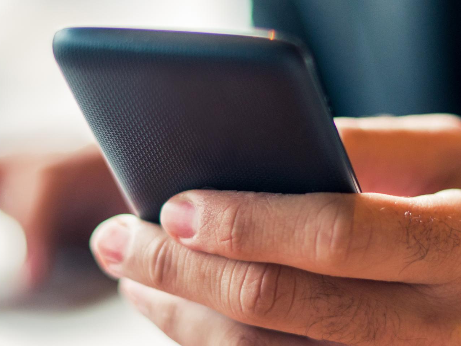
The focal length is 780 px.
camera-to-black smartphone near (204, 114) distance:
206 mm
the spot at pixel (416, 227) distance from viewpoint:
220 mm
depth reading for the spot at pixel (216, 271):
241 mm
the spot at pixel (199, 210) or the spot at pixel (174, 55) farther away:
The spot at pixel (199, 210)
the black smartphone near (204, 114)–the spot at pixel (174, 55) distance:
23 mm
